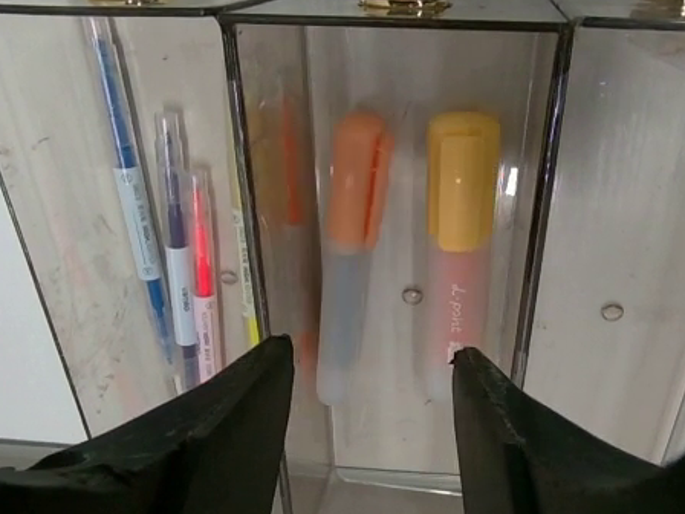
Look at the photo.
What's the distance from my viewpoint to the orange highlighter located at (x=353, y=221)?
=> The camera is separated from the orange highlighter located at (x=353, y=221) by 0.216 m.
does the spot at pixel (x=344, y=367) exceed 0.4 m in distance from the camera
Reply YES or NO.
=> NO
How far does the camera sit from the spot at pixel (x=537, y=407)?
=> The distance from the camera to the spot at pixel (x=537, y=407) is 0.097 m.
